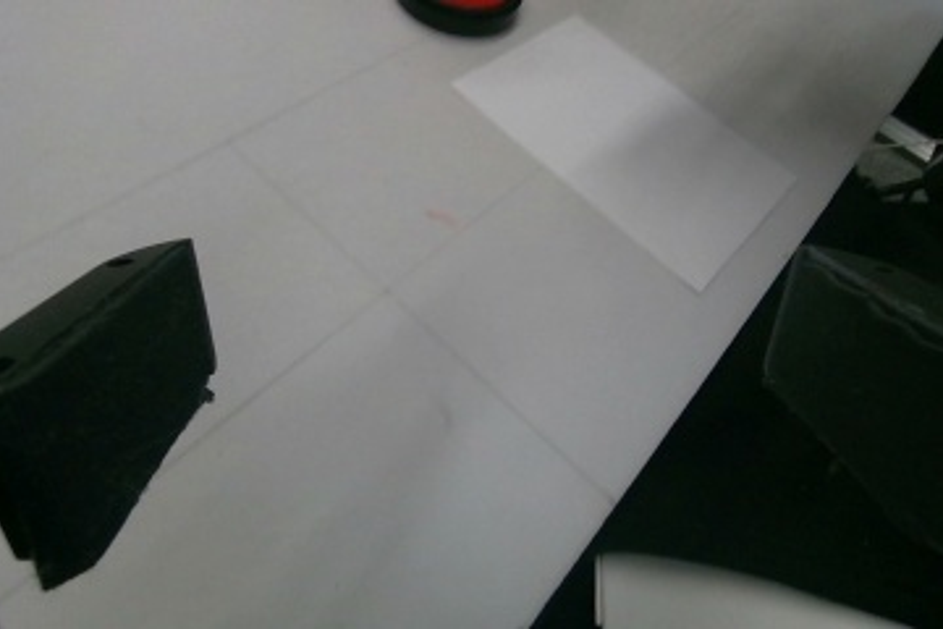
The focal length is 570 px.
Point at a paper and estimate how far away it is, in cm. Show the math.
Position in the image: (661, 166)
Edges: (516, 50), (747, 235)
Apparent size = √((747 - 516)² + (235 - 50)²) = 296 px
Physical size ≈ 14.6 cm
Depth = focal length · physical size / apparent size = 570 · 14.6 / 296 = 28.1 cm
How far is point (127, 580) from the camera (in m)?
0.150
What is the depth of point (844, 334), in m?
0.073
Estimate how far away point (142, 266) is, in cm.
7.5
